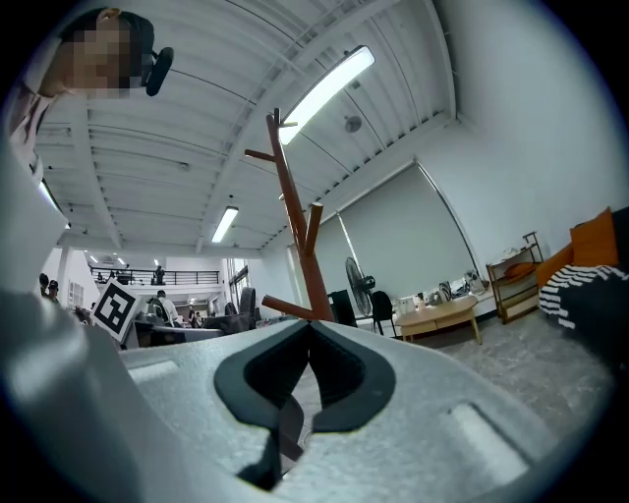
Q1. How far from pixel [448, 245] is the stand at pixel [295, 227], in m? Answer in JSON.
A1. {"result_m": 2.47}

Q2. From the camera's viewpoint, is the stand at pixel [295, 227] closer in than pixel [370, 328]? Answer in JSON.
A2. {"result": true}

Q3. In this image, is pixel [448, 245] over 0.7 meters away from the camera? Answer in JSON.
A3. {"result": true}

Q4. Is it more than 1 meter from the camera to pixel [342, 201]? Answer in JSON.
A4. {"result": true}

Q5. Which is nearer in depth, pixel [214, 246] or pixel [387, 189]? Answer in JSON.
A5. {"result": "pixel [387, 189]"}

Q6. camera to pixel [391, 300] distance pls
Report lengths in m. Answer in JSON.
A6. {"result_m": 2.24}

Q7. What's the distance to pixel [416, 275] from the camera position, in m? Answer in JSON.
A7. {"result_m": 2.02}

